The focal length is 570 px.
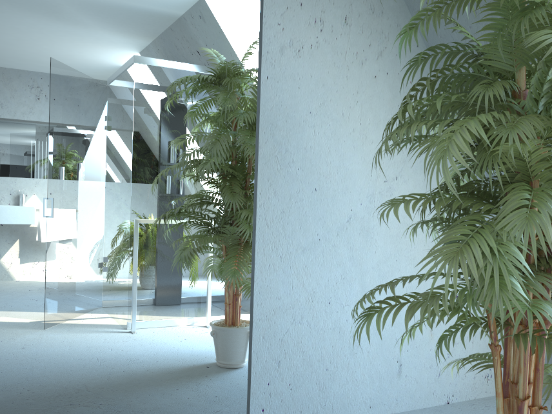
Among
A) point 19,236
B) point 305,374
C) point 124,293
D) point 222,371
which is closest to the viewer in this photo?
point 19,236

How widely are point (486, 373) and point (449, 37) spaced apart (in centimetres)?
177

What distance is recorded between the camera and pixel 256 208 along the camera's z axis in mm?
2419

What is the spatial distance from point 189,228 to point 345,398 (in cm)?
111

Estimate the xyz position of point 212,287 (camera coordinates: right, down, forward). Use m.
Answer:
(-0.26, 0.33, 2.35)

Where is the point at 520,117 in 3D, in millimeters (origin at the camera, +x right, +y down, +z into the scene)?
(616, -224, 1438)

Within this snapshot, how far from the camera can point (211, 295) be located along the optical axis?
235cm

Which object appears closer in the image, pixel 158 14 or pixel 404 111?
pixel 404 111

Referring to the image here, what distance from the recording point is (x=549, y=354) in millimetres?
1443

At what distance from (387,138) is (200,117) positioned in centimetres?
88

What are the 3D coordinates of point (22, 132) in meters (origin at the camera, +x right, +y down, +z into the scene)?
(-0.89, -0.26, 2.02)

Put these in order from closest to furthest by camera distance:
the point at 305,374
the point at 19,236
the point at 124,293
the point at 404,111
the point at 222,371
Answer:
the point at 404,111 → the point at 19,236 → the point at 124,293 → the point at 222,371 → the point at 305,374

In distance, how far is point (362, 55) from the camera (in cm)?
265

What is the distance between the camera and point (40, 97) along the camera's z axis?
6.70 ft

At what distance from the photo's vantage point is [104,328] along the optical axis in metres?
2.15

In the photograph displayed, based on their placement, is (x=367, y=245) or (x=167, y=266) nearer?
(x=167, y=266)

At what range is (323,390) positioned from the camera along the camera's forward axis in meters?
2.59

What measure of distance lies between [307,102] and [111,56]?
2.78ft

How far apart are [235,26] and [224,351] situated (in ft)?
4.43

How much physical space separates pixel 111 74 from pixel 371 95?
1185mm

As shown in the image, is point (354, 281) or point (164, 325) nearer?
point (164, 325)

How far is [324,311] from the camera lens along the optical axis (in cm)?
258

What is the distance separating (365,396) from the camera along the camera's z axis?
270 centimetres
